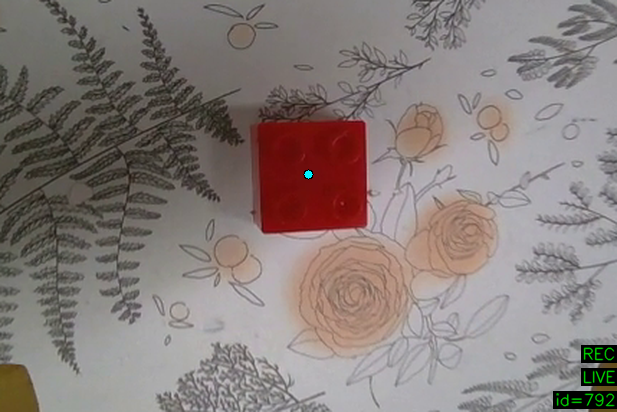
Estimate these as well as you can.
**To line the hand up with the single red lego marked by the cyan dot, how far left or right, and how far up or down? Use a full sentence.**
The horizontal and vertical correction to target the single red lego marked by the cyan dot is 0.0 cm to the left and 0.4 cm up.

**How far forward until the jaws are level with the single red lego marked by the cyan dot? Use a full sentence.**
For the fingertips to be even with the single red lego marked by the cyan dot, the arm must advance 7.5 cm.

